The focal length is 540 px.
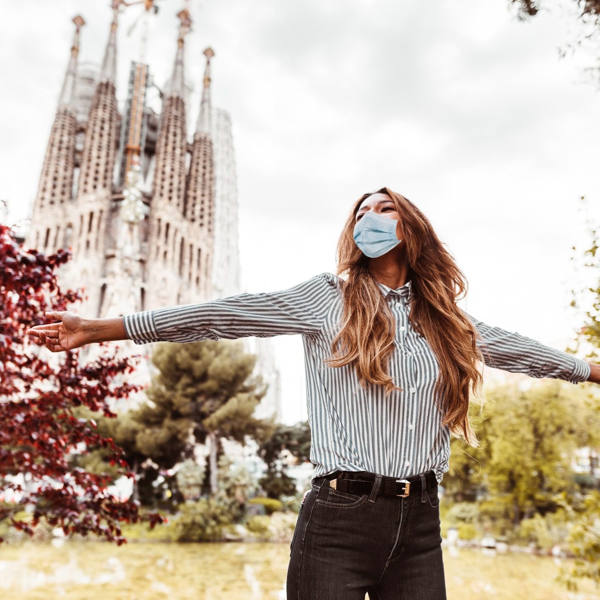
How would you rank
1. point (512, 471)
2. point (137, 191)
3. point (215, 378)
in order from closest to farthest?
point (512, 471)
point (215, 378)
point (137, 191)

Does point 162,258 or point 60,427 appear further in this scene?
point 162,258

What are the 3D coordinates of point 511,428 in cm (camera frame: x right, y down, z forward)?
(367, 223, 933)

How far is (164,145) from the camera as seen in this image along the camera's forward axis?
20.5 metres

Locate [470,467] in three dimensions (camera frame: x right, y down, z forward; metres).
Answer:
(3.43, 3.37, 10.80)

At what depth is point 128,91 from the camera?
840 inches

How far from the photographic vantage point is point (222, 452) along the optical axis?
12164 mm

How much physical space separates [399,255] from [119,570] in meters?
7.62

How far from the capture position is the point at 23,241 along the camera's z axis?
2857mm

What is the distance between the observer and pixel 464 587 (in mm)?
6340

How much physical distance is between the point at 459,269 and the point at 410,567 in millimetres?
639

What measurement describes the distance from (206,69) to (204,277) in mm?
9902

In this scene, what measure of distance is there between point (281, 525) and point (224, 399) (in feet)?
9.72

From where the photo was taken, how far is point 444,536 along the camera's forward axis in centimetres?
1059

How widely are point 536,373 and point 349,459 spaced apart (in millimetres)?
537

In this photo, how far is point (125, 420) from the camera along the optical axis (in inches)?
451

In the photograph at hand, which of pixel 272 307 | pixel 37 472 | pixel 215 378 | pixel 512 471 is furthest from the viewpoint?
pixel 215 378

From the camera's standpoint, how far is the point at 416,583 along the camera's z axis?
3.20ft

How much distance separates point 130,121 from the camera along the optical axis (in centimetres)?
2080

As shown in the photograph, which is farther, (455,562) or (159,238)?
(159,238)

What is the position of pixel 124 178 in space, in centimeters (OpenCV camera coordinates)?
(-650, -450, 1995)

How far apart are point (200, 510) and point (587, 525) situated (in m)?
8.40

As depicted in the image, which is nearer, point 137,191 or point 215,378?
point 215,378
